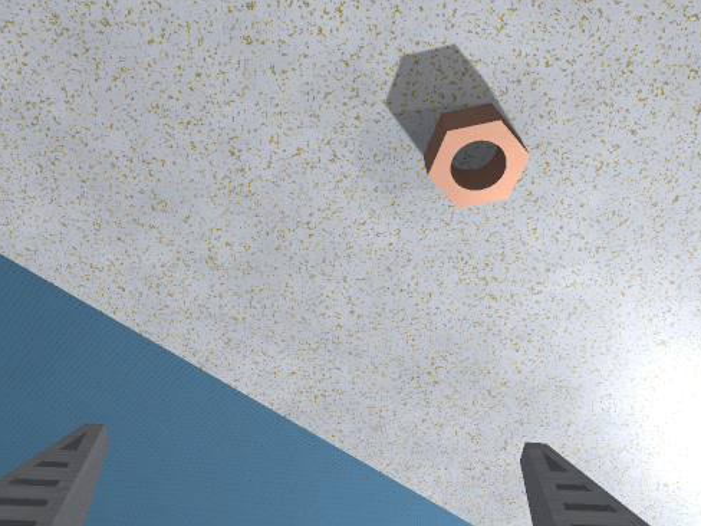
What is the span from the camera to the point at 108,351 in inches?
47.74

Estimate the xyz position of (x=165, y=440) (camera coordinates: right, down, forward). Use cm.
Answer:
(-40.2, 38.6, 136.4)

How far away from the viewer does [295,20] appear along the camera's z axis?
0.261 meters

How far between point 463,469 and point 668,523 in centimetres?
16.2

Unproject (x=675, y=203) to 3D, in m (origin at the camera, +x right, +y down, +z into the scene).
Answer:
(0.157, -0.029, 0.313)

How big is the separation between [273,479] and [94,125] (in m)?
1.281

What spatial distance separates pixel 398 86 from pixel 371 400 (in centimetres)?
19.9

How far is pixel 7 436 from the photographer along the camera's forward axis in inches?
53.42

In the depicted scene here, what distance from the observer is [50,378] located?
1255 millimetres

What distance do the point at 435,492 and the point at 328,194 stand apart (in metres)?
0.246

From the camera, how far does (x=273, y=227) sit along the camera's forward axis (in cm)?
32.0

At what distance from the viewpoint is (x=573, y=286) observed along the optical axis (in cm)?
34.2

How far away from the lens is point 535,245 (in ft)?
1.072

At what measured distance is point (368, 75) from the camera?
0.275m
